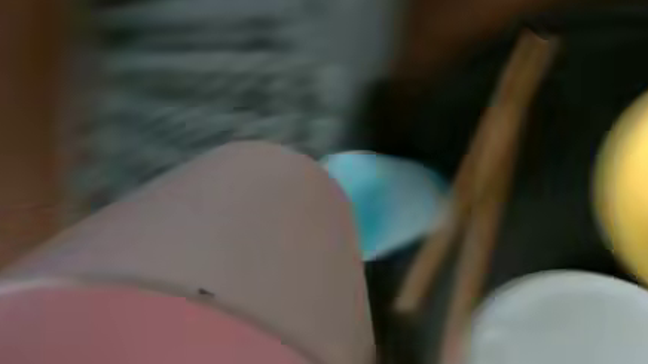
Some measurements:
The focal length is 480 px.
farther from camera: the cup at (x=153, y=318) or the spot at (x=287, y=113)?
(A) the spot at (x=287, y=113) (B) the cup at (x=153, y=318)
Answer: A
